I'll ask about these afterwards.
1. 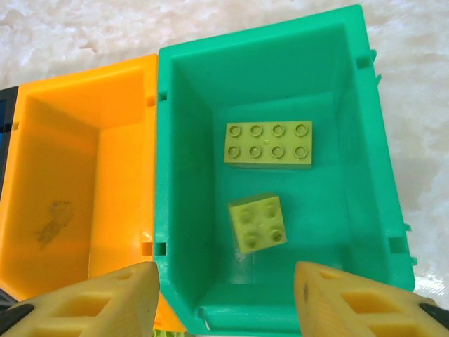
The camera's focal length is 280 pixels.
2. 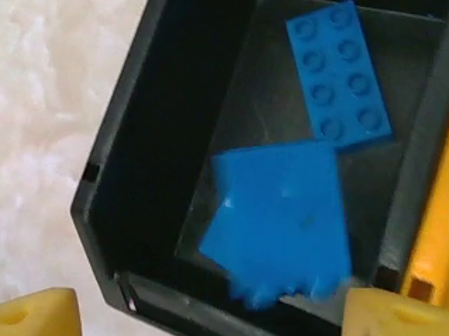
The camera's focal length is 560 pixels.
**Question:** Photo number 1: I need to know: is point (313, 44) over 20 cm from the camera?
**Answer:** no

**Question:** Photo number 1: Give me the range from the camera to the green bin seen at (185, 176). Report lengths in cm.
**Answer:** 17.0 cm

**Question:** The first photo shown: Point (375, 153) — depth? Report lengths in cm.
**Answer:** 12.8 cm

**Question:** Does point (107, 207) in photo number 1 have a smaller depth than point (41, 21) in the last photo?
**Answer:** yes

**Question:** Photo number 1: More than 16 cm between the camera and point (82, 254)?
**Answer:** yes

